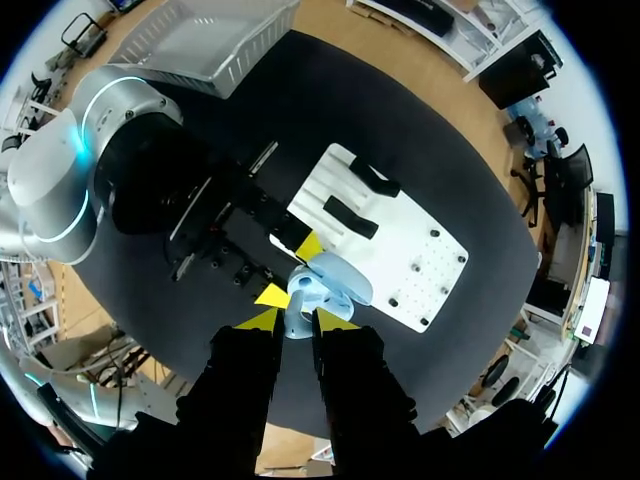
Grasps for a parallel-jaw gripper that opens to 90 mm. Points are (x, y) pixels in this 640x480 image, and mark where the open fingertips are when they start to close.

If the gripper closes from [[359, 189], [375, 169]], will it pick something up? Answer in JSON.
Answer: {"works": true}

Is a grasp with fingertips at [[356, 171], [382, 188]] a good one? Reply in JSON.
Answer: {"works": false, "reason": "too_narrow"}

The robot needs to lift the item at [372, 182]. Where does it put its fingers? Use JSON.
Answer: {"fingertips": [[362, 192], [377, 168]]}

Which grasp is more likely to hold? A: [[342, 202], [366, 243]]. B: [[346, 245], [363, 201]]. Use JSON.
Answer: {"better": "B", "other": "slips"}

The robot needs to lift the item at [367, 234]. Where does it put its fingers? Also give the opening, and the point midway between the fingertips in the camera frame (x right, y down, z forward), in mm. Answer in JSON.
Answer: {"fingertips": [[337, 231], [355, 204]], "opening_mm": 43, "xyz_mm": [51, -20, 265]}

